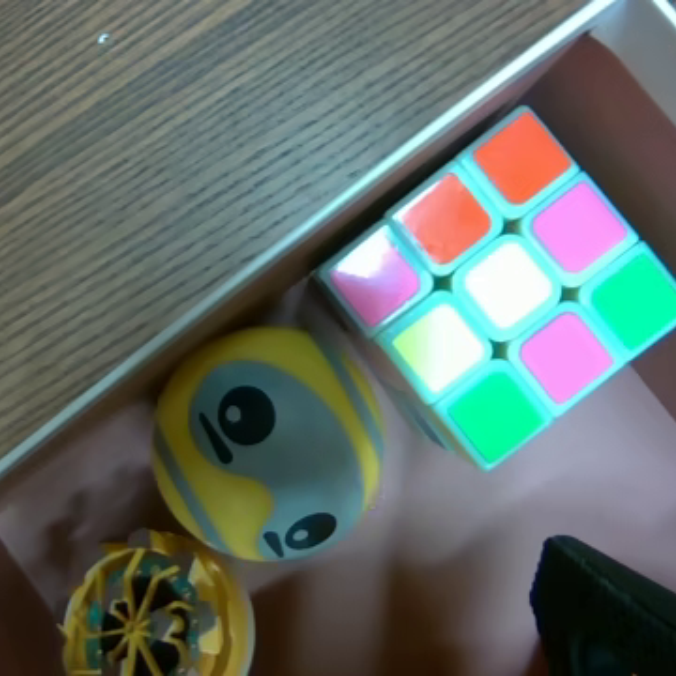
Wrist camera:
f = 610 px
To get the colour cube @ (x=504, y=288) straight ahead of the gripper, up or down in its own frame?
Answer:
up
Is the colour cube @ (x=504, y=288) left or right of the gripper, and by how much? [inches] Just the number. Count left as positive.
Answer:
-2.1
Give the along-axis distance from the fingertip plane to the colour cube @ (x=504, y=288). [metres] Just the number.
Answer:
0.048
